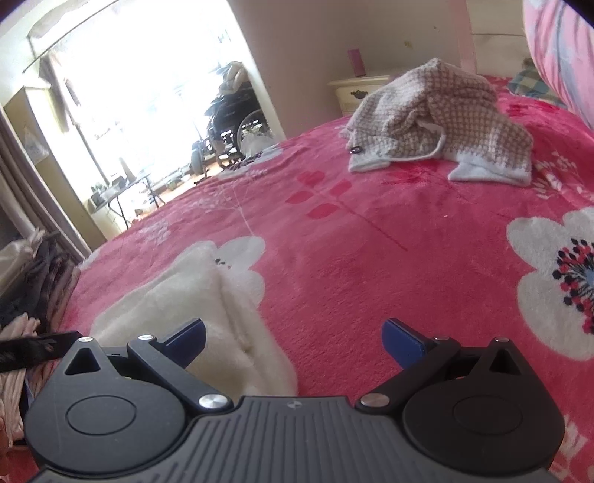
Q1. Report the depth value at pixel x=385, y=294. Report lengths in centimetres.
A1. approx. 25.0 cm

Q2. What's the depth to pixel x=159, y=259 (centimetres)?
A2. approx. 49.3 cm

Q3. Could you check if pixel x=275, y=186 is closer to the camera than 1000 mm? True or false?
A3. true

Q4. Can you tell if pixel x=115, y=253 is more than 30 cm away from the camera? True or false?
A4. true

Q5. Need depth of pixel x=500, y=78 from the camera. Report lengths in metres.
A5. approx. 0.691 m

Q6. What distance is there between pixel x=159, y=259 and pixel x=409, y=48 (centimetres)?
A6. approx. 164.0 cm

